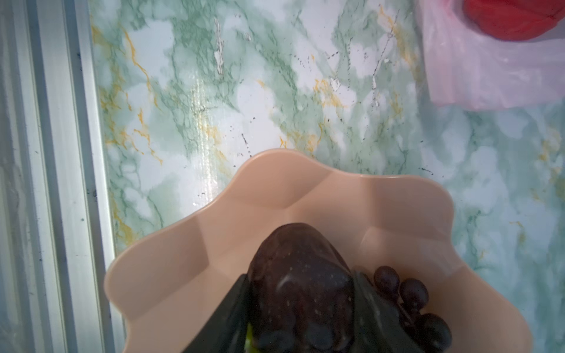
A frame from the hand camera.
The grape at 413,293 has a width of two centimetres.
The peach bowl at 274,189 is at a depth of thirteen centimetres.
